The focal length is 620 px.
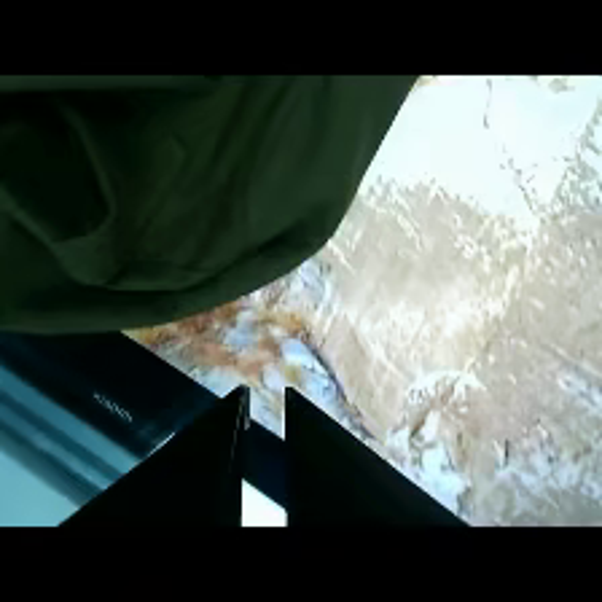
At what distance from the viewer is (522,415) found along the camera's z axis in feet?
1.042

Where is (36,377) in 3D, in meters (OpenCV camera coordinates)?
(-0.150, 0.029, 0.410)

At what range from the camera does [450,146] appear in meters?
0.305

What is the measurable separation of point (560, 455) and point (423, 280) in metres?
0.113

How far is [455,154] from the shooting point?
30.5 centimetres

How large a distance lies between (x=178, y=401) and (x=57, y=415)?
0.296 ft

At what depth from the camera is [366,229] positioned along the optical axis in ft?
1.069

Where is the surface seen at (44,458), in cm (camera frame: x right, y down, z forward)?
(-14.6, 8.4, 41.6)

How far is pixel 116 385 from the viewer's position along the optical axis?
0.392 metres

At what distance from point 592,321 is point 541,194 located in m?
0.066

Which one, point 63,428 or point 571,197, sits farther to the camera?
point 63,428

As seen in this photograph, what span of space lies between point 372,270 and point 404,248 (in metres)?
0.020

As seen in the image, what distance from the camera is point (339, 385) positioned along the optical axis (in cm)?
34.5

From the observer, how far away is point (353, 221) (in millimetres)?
327

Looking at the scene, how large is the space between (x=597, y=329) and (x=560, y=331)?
1.6 cm

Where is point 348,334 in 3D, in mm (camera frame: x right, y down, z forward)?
(48, 0, 339)

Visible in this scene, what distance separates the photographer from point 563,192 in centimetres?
29.3

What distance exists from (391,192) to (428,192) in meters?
0.019

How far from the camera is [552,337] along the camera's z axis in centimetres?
30.7
